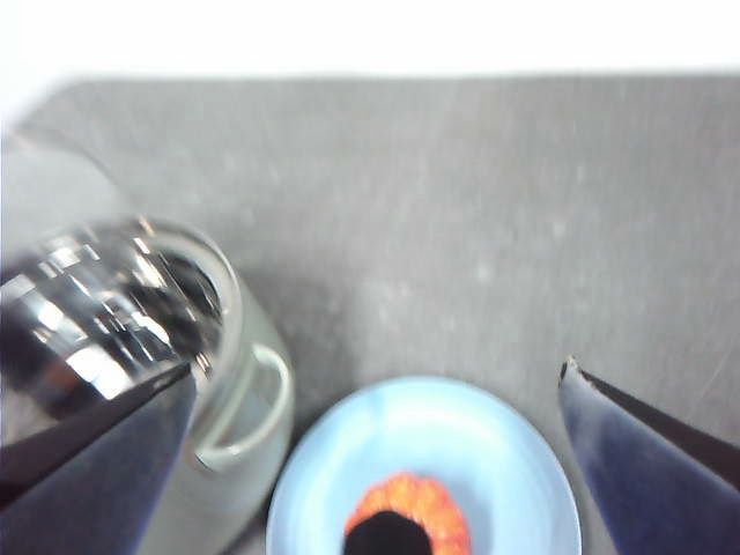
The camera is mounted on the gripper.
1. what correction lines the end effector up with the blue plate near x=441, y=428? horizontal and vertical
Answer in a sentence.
Move 0.047 meters to the right and 0.178 meters down to align with the blue plate near x=441, y=428.
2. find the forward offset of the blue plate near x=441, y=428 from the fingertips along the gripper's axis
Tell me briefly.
Approximately 0.210 meters.
